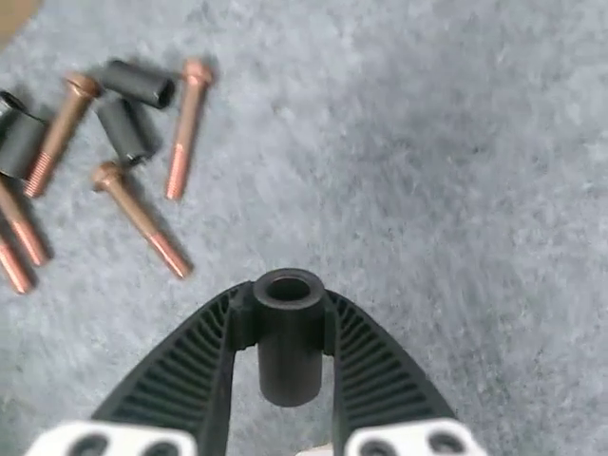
how far the surface at (333, 117) from the surface at (3, 352)
A) 0.23 m
B) 0.11 m
Answer: A)
How far is the surface at (417, 180) to the surface at (172, 53)?
A) 0.27 m
B) 0.15 m
Answer: B)
camera to the surface at (64, 24) distance pls
A) 0.25 m
B) 0.38 m
Answer: A)
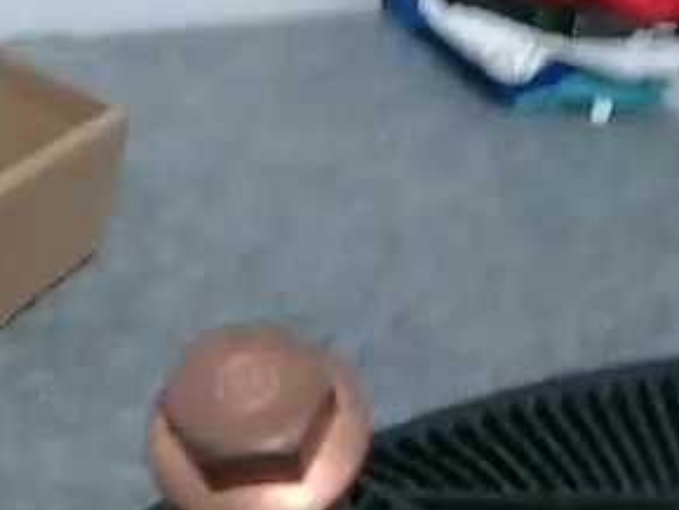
how far the surface at (612, 38) from the surface at (66, 193)
A) 0.41 m
B) 0.59 m
Answer: A)
How far is the surface at (57, 269) to the surface at (539, 431)?
A) 0.06 m
B) 0.67 m
C) 0.14 m
D) 0.31 m
Answer: D)
camera to the surface at (12, 485) distance pls
A) 0.34 m
B) 0.22 m
Answer: A)
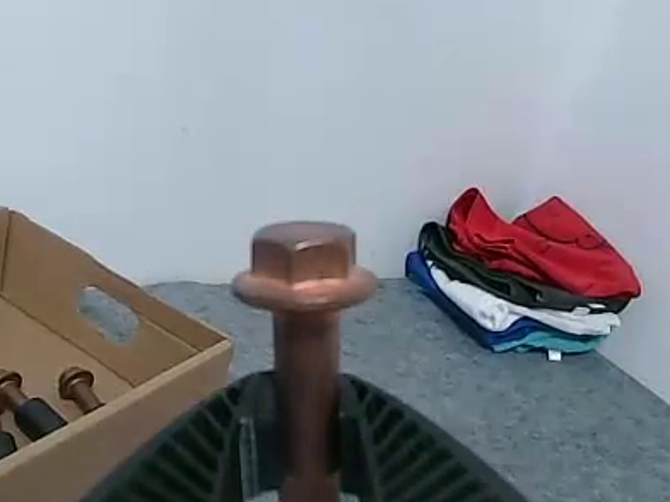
how far the surface at (390, 265) from the surface at (571, 414)
A) 0.43 m
B) 0.78 m
C) 0.23 m
D) 1.44 m
Answer: C)
How far is the surface at (113, 108) to the surface at (152, 407)?
A) 0.35 m
B) 0.51 m
C) 0.16 m
D) 0.24 m
Answer: D)
camera to the surface at (390, 265) distance pls
A) 1.68 m
B) 7.73 m
C) 0.78 m
D) 3.60 m
Answer: C)
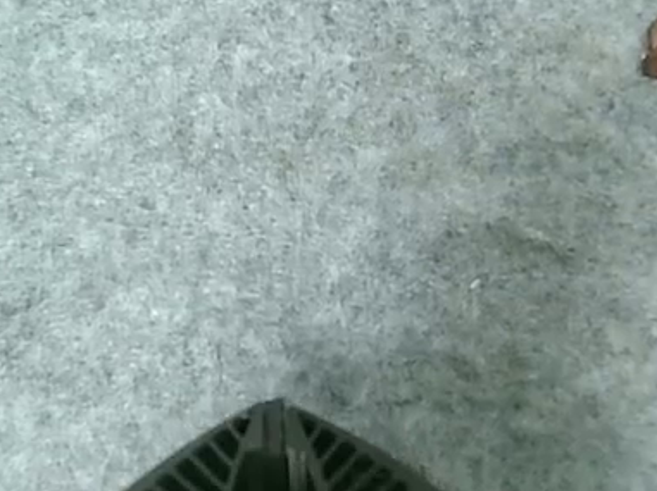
how far the surface at (181, 30) from the surface at (471, 331)
A) 0.10 m
B) 0.03 m
C) 0.06 m
D) 0.04 m
Answer: A)
How far is the surface at (85, 340) to the surface at (323, 186)?
A) 0.03 m
B) 0.06 m
Answer: B)
camera to the surface at (471, 331) distance pls
A) 0.11 m
B) 0.16 m
C) 0.07 m
D) 0.05 m
Answer: B)
